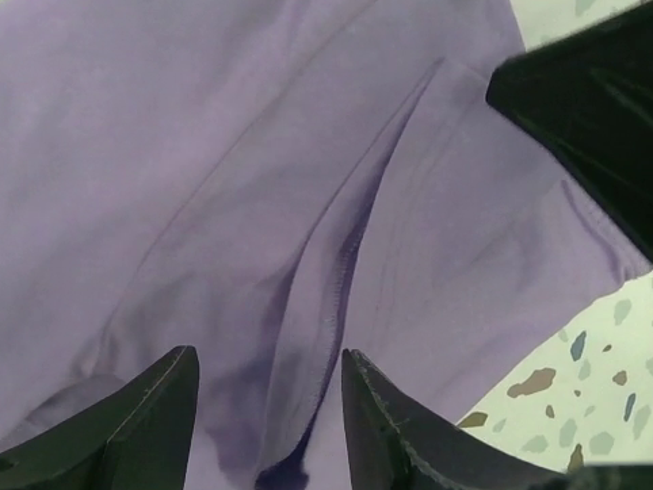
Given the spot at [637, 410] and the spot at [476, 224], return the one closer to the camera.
spot at [476, 224]

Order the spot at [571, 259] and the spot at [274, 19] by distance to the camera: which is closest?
spot at [274, 19]

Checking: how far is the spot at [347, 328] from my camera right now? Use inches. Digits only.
8.6

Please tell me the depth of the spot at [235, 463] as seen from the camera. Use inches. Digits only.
8.0

